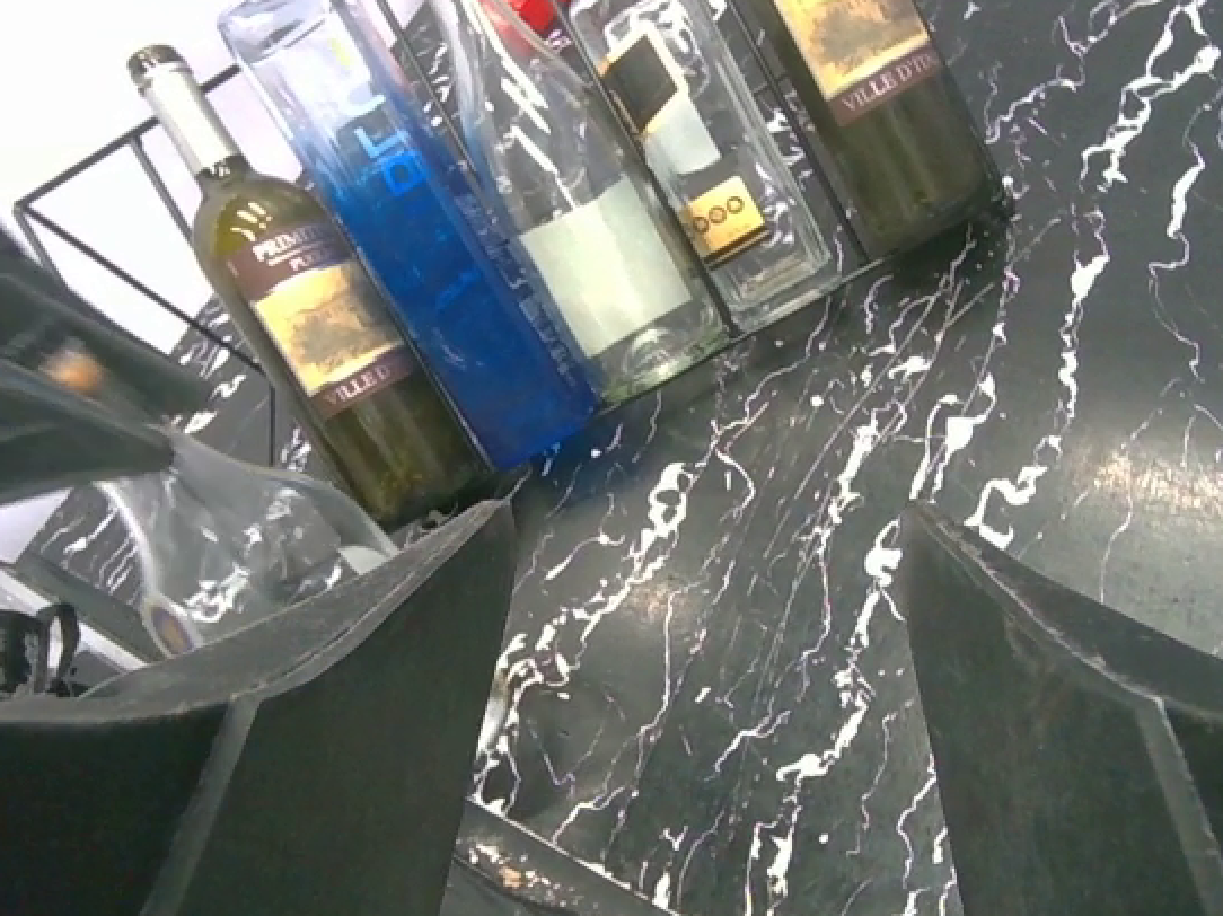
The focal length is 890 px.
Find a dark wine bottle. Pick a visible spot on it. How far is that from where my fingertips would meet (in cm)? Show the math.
Where the fingertips would meet: at (703, 526), depth ≈ 14.9 cm
Dark wine bottle: at (292, 285), depth ≈ 47.1 cm
Forward = object depth - fingertip depth = 47.1 - 14.9 = 32.2 cm
Right of the fingertips ≈ -22.3 cm
Down from the fingertips ≈ -8.6 cm
Distance = √(forward² + right² + down²) = √(32.2² + (-22.3)² + (-8.6)²) = 40.1 cm
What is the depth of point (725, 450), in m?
0.494
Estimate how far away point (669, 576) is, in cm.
46.6
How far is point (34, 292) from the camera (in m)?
0.305
